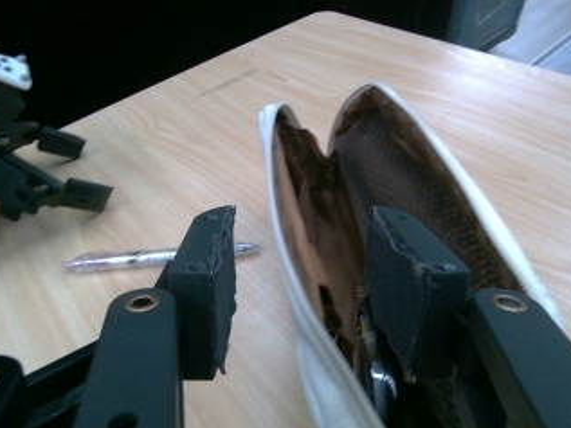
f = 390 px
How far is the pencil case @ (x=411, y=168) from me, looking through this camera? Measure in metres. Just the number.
0.213
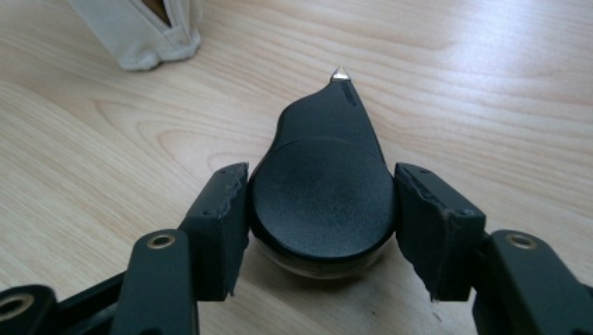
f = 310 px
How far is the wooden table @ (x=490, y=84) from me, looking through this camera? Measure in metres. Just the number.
0.152
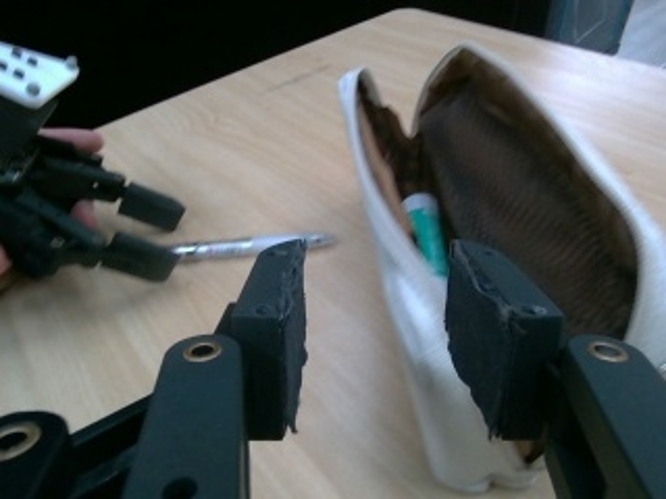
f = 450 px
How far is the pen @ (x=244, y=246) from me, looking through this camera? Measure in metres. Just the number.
0.300
